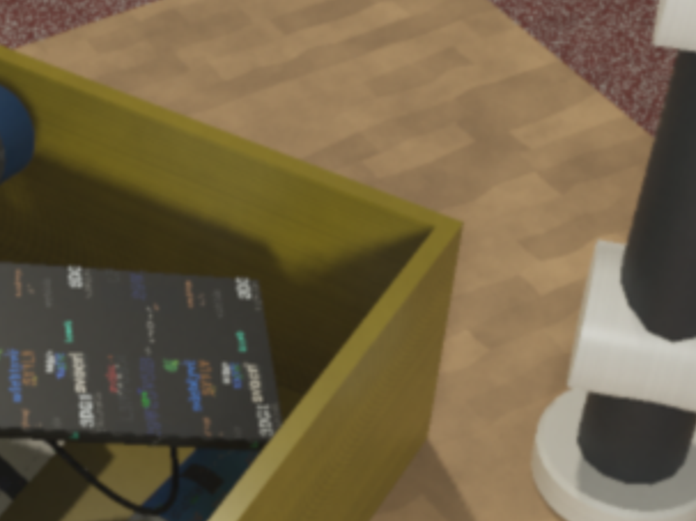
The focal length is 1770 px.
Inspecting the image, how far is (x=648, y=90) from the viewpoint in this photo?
9.462ft

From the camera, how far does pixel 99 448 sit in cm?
133.3

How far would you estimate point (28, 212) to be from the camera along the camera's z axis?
141.7 cm

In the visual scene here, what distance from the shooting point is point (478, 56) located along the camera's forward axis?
173.5 centimetres

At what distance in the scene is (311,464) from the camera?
1.11 m
